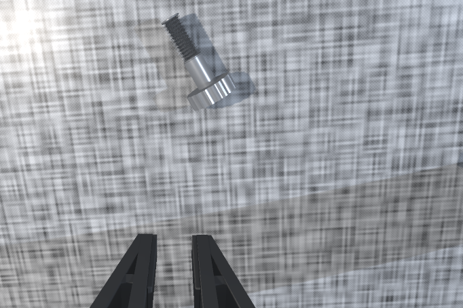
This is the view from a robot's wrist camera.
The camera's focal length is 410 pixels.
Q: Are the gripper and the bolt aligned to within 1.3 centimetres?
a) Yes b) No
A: b)
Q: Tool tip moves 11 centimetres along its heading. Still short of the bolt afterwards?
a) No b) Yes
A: b)
